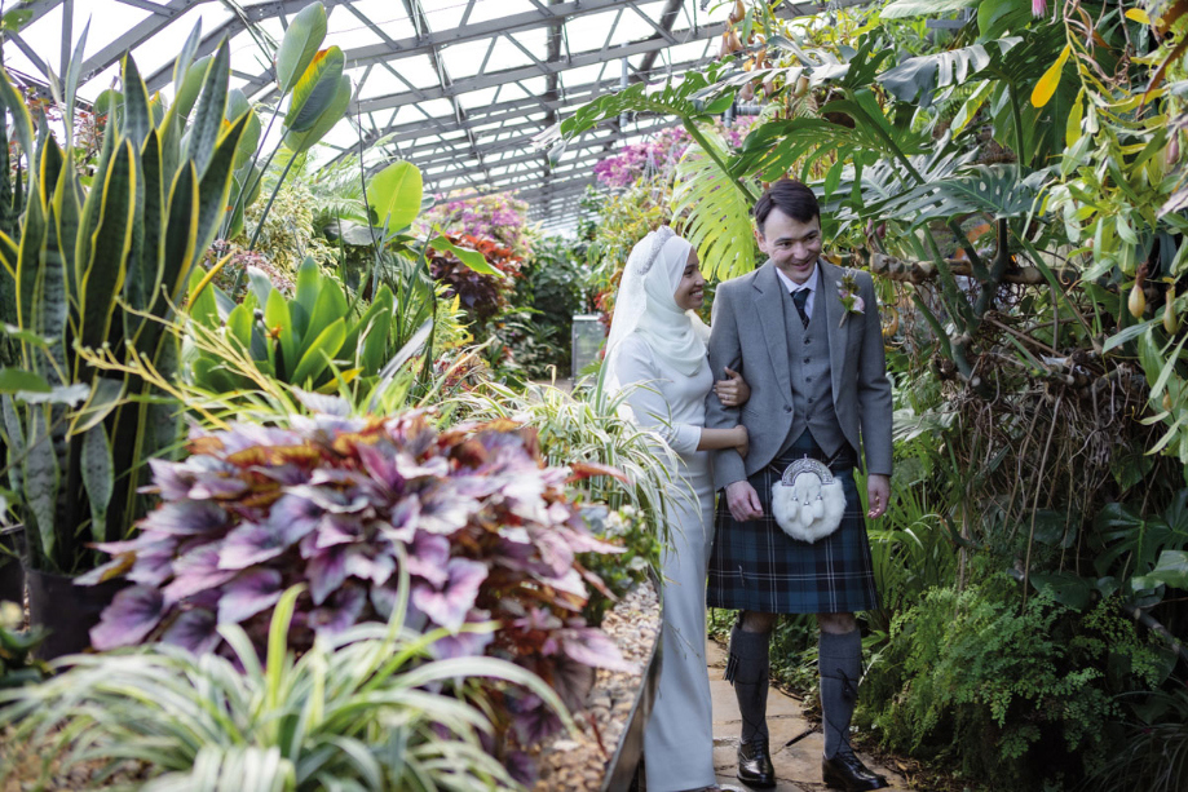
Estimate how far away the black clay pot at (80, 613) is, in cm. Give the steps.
Endpoints: (27, 586), (124, 586)
Physical size ≈ 13.3 cm
Apparent size = 124 - 27 = 97 px
Focal length ≈ 930 px
Distance = focal length × physical size / apparent size = 930 × 13.3 / 97 = 127.5 cm
